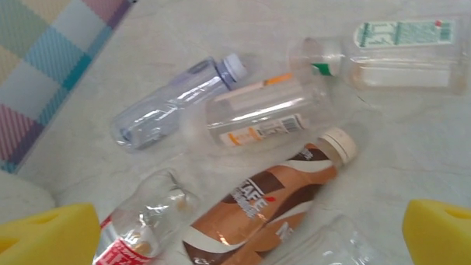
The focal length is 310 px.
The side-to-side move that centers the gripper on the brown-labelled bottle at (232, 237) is 0.5 inches left.
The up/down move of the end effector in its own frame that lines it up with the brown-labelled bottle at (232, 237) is 4.7 inches down.
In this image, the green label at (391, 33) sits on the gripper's right.
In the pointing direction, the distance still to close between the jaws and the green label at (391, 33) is 7.7 inches.
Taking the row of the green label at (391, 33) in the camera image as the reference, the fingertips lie below it.
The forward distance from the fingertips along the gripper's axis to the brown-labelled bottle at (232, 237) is 3.7 inches.
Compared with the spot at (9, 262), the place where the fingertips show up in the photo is higher.
